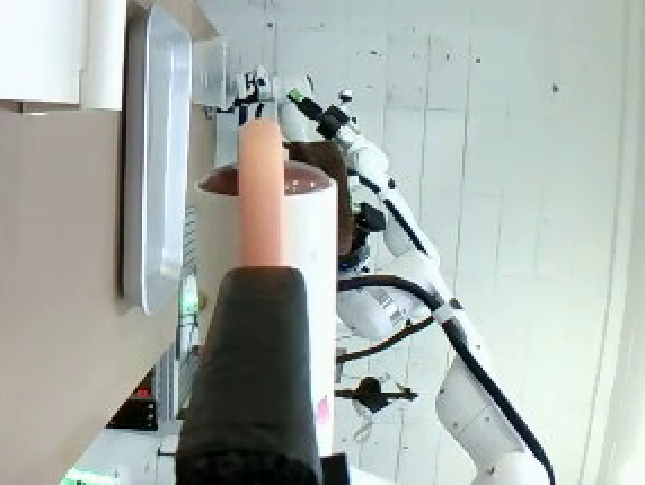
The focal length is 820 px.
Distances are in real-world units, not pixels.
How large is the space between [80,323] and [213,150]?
7.091 feet

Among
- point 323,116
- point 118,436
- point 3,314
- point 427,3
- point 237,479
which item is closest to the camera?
point 237,479

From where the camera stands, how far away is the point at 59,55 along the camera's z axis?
46.6 centimetres

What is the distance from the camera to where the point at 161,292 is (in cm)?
107.5

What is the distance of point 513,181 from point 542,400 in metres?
1.097

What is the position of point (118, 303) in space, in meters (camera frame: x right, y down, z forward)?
(-0.226, 0.068, 0.888)

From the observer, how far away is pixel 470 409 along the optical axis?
49.11 inches

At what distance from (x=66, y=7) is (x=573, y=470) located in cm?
406.0

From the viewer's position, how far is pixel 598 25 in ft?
12.648

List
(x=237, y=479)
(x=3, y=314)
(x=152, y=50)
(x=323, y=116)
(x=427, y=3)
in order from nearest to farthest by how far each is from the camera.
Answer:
(x=237, y=479) < (x=3, y=314) < (x=152, y=50) < (x=323, y=116) < (x=427, y=3)

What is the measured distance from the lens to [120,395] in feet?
2.998

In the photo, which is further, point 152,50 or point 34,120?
point 152,50

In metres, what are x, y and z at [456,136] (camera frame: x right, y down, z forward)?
(0.661, -0.512, 3.942)

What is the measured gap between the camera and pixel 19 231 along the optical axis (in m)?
0.565

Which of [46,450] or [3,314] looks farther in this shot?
[46,450]

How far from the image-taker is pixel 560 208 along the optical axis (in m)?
3.929

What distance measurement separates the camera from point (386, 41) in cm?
392.6

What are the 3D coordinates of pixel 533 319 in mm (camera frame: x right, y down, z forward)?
(1054, 373, 3976)

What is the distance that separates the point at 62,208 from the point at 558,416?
373.4cm

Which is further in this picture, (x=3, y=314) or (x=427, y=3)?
(x=427, y=3)

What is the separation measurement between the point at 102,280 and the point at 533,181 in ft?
11.110

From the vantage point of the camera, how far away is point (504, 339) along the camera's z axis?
399.2cm

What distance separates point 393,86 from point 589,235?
1.210 m
